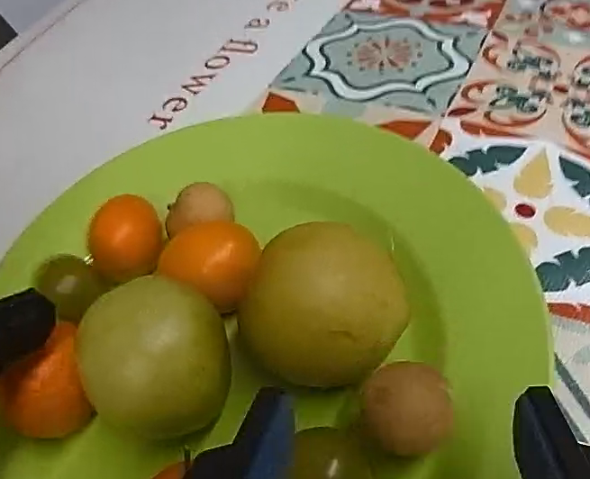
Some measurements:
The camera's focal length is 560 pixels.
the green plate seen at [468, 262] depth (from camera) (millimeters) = 180
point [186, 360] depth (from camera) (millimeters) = 148
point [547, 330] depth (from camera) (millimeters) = 153
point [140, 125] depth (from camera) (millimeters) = 299
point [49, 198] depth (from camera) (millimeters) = 277
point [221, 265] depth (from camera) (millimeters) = 183
